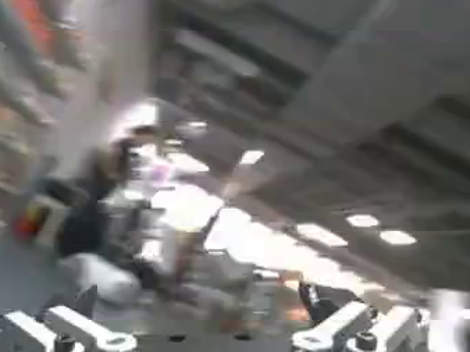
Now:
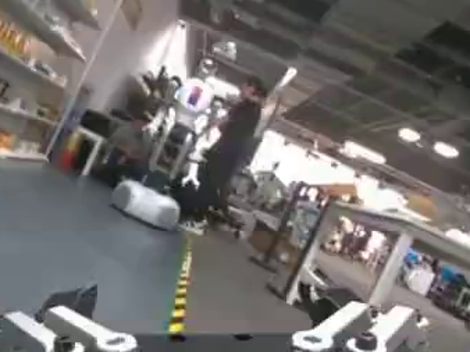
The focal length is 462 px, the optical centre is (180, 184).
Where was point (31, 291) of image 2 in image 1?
out of view
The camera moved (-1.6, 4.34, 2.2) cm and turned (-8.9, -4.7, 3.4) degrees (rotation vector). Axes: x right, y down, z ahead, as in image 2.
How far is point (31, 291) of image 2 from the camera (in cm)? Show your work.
Match in image 1: out of view, so can't triangulate
Estimated depth ≈ 157.0 cm
